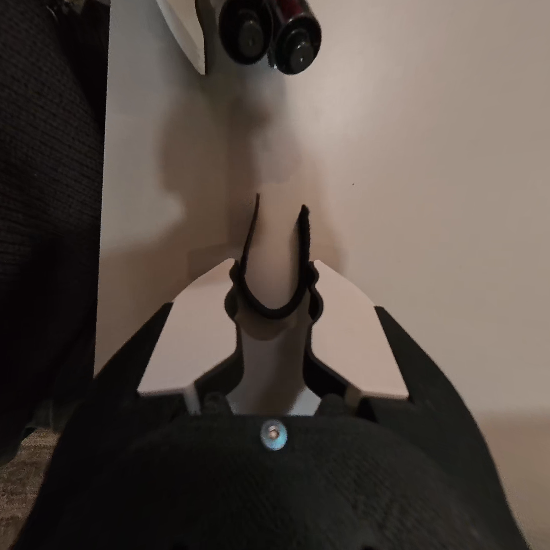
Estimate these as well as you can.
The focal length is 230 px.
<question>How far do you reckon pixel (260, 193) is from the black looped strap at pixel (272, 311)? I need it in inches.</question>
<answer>3.0</answer>
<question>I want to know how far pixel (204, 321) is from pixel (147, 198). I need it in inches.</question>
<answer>4.2</answer>
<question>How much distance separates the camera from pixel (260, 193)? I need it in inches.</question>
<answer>5.9</answer>
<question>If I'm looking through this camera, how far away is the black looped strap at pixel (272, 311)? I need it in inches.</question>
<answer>5.7</answer>
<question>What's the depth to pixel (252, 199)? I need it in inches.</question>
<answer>5.9</answer>
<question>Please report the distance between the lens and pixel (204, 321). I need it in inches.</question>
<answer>3.3</answer>
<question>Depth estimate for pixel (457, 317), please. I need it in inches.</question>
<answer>6.0</answer>
